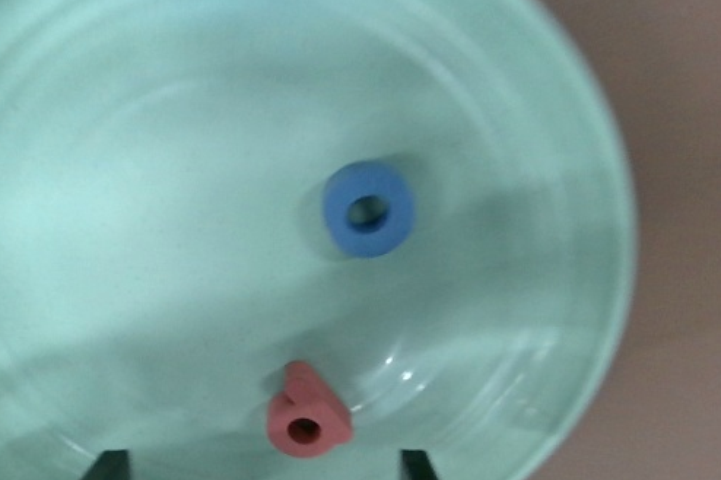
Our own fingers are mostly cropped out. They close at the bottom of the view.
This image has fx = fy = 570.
> With depth held fixed, what translation aligns the gripper with the pale green plate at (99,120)? Round it.
Left 4 centimeters / up 10 centimeters.
